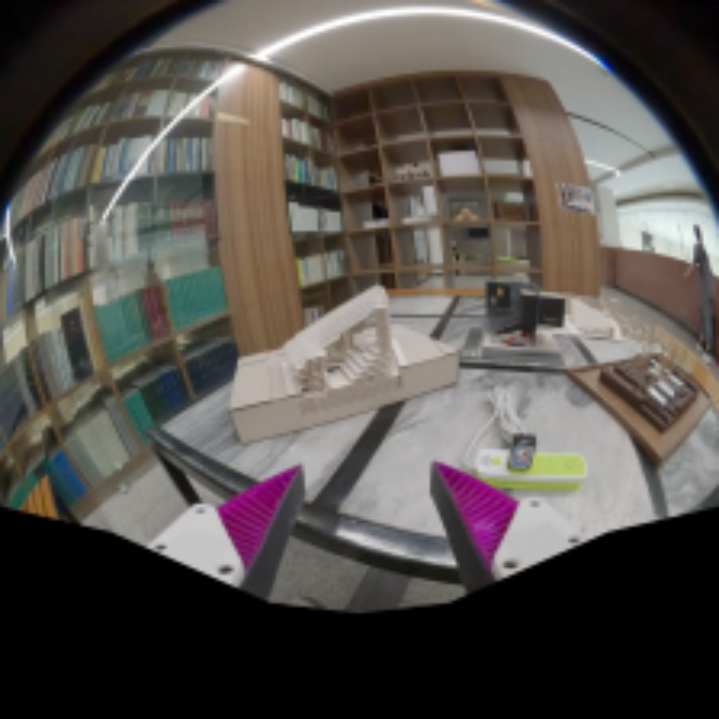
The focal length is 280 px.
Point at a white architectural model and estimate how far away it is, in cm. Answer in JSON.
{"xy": [351, 361], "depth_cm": 65.5}
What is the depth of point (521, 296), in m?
0.786
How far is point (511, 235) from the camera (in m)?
4.244
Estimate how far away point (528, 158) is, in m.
2.007
